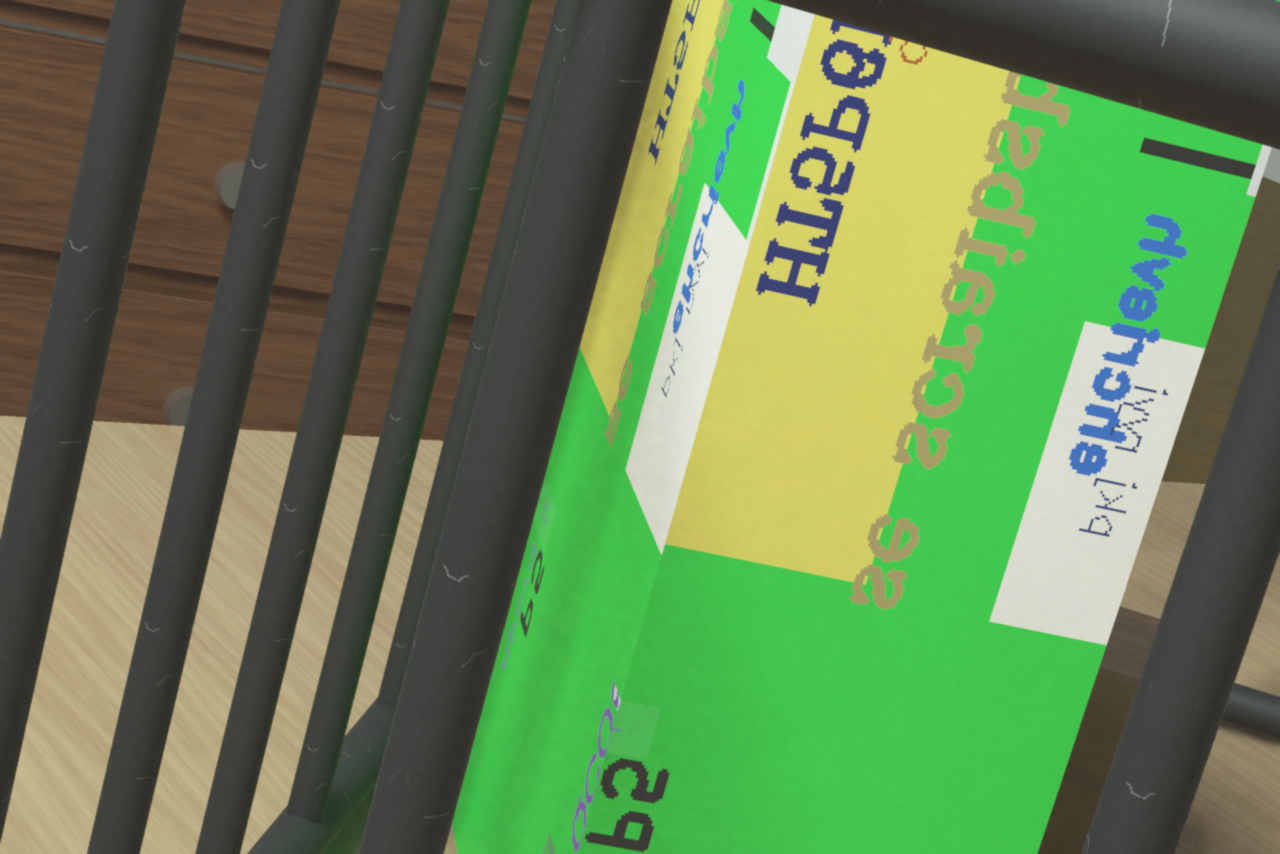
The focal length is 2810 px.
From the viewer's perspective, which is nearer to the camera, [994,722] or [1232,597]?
[1232,597]

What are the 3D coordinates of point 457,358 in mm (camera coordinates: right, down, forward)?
(-109, -41, 1685)

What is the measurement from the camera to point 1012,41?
17.2cm

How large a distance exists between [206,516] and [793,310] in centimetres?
8.0

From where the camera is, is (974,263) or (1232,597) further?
(974,263)

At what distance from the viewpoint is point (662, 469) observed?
0.358m

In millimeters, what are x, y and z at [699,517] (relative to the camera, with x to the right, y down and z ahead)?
(7, 11, 348)

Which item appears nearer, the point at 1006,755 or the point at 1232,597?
the point at 1232,597

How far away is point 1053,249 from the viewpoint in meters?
0.344

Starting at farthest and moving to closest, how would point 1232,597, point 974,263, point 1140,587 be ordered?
1. point 1140,587
2. point 974,263
3. point 1232,597

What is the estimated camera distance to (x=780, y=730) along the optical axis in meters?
0.359

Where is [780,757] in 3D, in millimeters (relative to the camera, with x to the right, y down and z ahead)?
(18, 42, 360)

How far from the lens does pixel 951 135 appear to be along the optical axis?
0.337m

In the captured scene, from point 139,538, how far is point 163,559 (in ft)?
0.788

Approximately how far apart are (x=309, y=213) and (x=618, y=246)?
4.004 ft

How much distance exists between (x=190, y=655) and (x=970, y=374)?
0.192m

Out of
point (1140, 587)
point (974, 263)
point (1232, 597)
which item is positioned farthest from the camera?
point (1140, 587)

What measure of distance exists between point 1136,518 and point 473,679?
182mm

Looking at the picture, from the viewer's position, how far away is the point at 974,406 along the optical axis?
1.144 feet

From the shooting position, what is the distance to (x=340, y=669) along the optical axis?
41.0cm

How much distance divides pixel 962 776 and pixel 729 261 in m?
0.075

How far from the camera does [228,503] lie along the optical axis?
56.9 centimetres

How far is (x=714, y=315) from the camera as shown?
34.8 cm
